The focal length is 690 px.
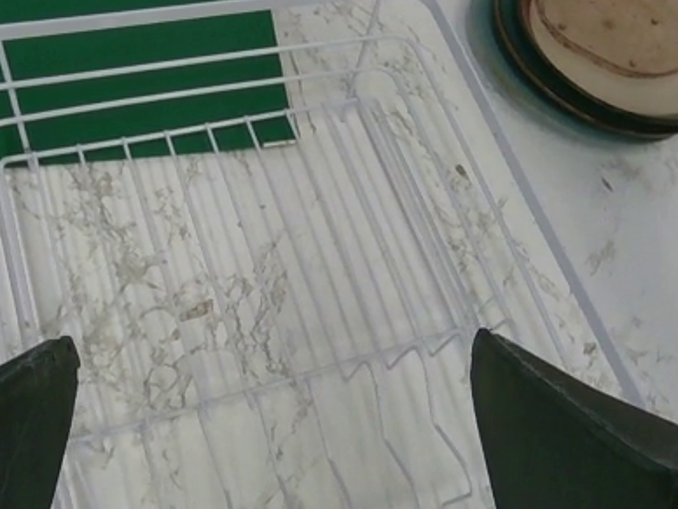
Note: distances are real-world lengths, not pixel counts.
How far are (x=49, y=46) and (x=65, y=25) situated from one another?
0.092m

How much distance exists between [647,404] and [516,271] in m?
0.129

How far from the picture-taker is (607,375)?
0.501 metres

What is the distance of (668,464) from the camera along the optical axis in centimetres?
8.0

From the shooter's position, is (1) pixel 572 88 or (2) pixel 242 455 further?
(1) pixel 572 88

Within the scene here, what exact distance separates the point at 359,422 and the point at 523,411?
0.330 m

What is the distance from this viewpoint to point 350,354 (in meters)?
0.455

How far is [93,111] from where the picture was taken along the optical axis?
47.2 cm

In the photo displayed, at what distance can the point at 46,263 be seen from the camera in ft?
1.393

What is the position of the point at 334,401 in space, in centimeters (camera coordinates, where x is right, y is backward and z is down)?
(-0.4, -43.7, 9.4)

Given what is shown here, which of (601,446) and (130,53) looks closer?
(601,446)

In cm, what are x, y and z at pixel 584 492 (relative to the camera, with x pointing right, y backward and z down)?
(3.3, -9.3, 3.2)

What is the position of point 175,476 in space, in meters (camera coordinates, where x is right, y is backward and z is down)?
(-0.096, -0.391, 0.130)

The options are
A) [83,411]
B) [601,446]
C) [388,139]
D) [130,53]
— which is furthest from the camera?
[388,139]

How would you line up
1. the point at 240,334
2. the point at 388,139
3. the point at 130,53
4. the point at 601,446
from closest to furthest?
the point at 601,446
the point at 240,334
the point at 130,53
the point at 388,139

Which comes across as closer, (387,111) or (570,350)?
(570,350)

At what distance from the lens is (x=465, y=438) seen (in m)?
0.451

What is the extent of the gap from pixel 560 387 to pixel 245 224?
383 millimetres

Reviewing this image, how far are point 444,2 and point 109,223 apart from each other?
1.208 ft

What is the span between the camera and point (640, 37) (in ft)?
2.015

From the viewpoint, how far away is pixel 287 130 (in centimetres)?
51.4

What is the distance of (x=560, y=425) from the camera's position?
0.101 m

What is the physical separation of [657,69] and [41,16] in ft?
1.618
